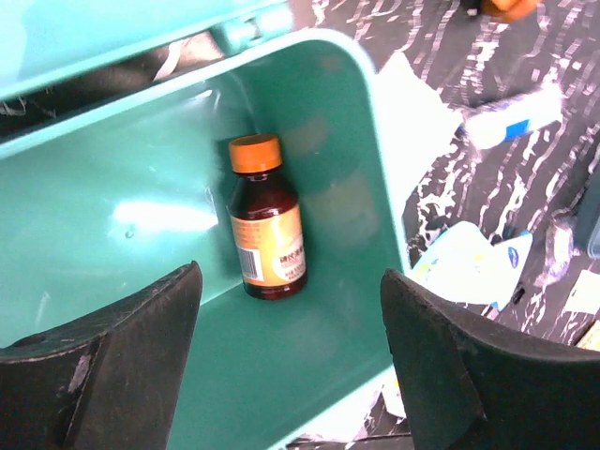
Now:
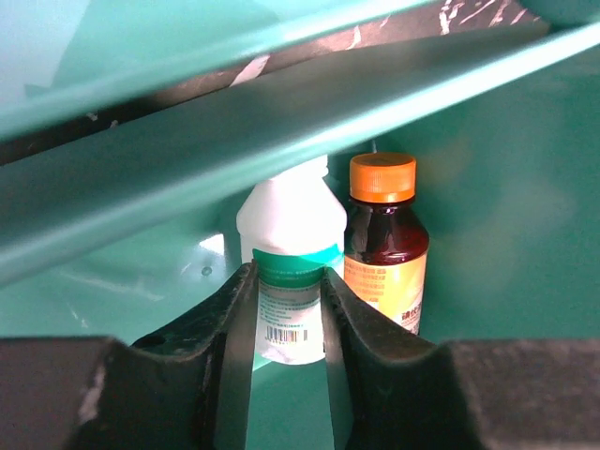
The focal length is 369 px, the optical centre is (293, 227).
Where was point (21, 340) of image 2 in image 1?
on the gripper
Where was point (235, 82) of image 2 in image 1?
[156, 77]
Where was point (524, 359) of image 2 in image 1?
on the gripper
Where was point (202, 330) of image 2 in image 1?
on the gripper
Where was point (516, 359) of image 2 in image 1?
on the gripper
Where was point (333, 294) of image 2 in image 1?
on the gripper
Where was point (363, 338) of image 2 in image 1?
on the gripper
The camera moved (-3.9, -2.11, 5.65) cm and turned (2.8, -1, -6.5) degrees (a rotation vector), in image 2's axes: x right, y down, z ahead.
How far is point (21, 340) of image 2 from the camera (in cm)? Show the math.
In image 1: it moves with the camera, so can't triangulate
Estimated depth: about 3.4 cm
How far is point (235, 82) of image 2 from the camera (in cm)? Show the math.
In image 1: (156, 77)
Lens distortion: small
Corrected for the turn = (156, 77) rotated by (-2.8, 1, 6.5) degrees = (182, 85)
Shift in x = 182 - 235 = -53 px
Pixels from centre = 182 - 293 = -111 px
Depth = (focal length * move right - pixels from centre * move ahead) / shift = (369 * (-3.9) - (-111) * 5.65) / (-53) = (-1439.1 - (-627.15)) / (-53) = -811.95 / (-53) = 15.3 cm
